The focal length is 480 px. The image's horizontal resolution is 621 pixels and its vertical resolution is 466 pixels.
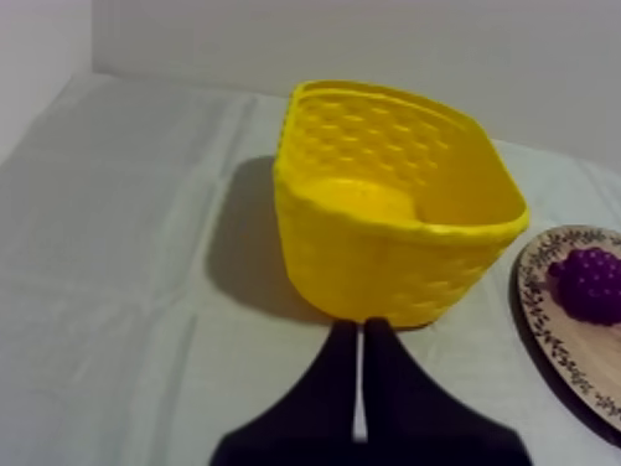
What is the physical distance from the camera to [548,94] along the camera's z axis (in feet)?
2.17

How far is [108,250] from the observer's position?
1.280 ft

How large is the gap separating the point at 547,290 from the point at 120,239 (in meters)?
0.40

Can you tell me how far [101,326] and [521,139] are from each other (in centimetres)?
66.2

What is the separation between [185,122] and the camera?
58.3 centimetres

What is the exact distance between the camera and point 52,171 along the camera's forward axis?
464mm

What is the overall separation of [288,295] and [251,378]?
0.09 meters

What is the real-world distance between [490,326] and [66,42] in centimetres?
62.7

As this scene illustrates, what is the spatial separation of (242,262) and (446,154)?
238 mm

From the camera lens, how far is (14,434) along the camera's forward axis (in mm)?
246

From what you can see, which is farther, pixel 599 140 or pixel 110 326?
pixel 599 140

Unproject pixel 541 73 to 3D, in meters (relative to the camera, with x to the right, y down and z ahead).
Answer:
(0.348, -0.246, 0.643)

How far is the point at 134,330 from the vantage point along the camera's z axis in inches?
13.11

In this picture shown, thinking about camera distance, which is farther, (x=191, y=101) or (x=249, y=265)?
(x=191, y=101)

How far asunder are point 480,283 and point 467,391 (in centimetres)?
13.2

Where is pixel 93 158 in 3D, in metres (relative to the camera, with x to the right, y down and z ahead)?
(-0.244, -0.084, 0.494)

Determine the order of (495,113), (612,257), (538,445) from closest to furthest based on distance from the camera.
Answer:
(538,445), (612,257), (495,113)

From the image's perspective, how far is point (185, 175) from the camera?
0.49 metres

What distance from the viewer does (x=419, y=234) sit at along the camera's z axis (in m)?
0.29

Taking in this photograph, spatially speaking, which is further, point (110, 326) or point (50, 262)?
point (50, 262)

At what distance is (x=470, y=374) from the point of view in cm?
34.8

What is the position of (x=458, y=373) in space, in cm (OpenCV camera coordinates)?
(11.3, 10.9, 34.8)

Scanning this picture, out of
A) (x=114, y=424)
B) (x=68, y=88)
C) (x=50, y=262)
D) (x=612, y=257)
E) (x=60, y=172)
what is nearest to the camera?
(x=114, y=424)
